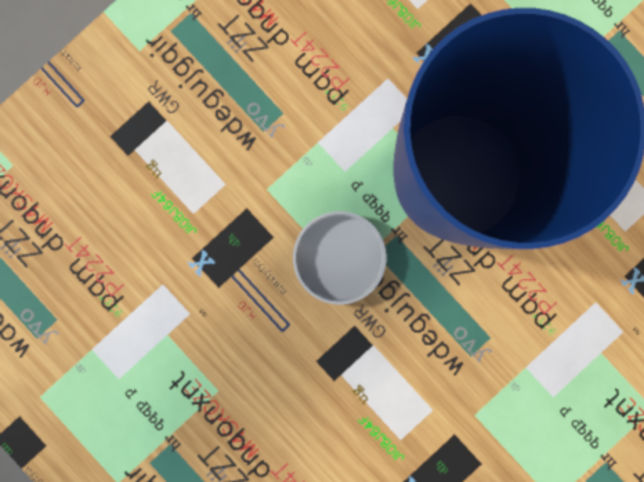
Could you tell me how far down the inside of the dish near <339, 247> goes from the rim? 12 millimetres
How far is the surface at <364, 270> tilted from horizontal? 0°
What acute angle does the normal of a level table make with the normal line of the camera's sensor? 3°
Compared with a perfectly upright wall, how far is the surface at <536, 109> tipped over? 3°
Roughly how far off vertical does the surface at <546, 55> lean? 1°
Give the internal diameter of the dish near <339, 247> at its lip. 54 millimetres
